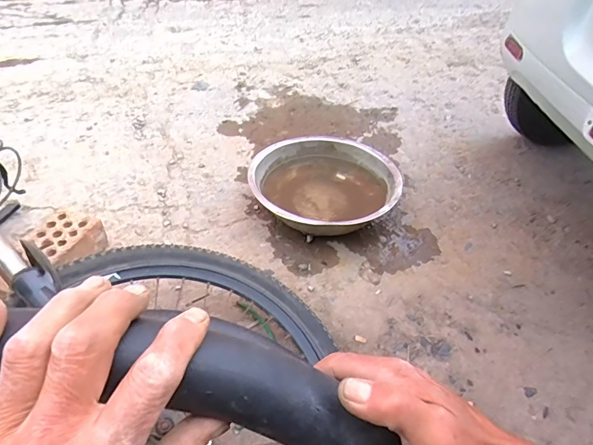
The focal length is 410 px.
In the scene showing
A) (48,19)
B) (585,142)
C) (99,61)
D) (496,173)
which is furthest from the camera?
(48,19)

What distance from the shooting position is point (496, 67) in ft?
5.843

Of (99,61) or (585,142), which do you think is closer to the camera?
(585,142)

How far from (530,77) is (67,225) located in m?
1.126

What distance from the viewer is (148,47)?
1887 millimetres

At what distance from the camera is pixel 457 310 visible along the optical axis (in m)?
0.899

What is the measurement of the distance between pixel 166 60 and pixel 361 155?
1.095 meters

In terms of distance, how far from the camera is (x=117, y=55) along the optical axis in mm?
1809

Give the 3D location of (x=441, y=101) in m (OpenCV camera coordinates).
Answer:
(0.544, -0.455, 1.556)

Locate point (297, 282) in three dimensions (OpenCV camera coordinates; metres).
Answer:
(0.003, 0.136, 0.935)

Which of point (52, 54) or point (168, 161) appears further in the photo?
point (52, 54)

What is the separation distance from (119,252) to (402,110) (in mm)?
1149

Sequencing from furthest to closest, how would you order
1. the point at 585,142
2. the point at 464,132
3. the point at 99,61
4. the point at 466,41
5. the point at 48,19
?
the point at 48,19
the point at 466,41
the point at 99,61
the point at 464,132
the point at 585,142

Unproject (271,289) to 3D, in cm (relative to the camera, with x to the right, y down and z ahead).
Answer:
(-4.7, 12.8, 78.7)

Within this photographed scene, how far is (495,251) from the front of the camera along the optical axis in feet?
3.362

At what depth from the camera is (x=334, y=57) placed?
184.4 cm

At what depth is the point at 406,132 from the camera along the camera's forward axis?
140.8cm

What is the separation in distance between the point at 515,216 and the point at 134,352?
1120 millimetres

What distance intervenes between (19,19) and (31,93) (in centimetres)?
95.7

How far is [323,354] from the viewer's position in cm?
74.0

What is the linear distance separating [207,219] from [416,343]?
587mm

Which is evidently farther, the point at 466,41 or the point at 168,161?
the point at 466,41

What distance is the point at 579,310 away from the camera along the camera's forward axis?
912 millimetres
